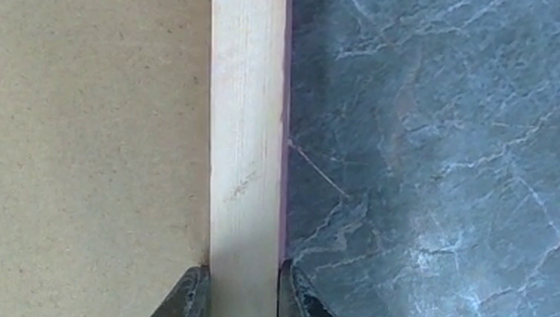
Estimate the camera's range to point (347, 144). 15.3 cm
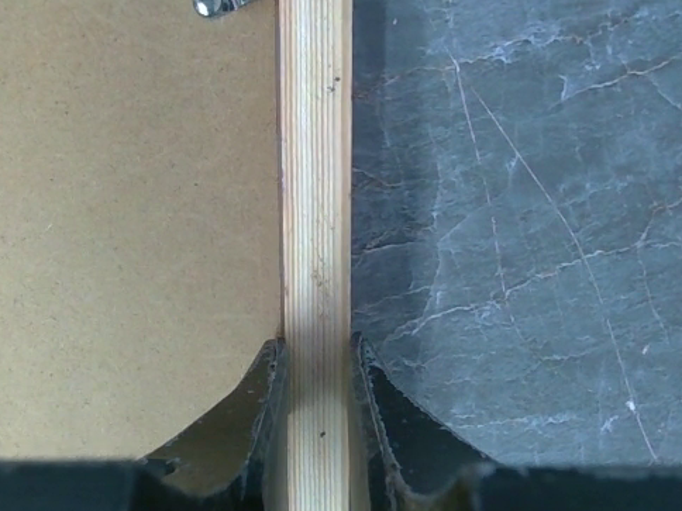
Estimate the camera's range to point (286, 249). 14.4 cm
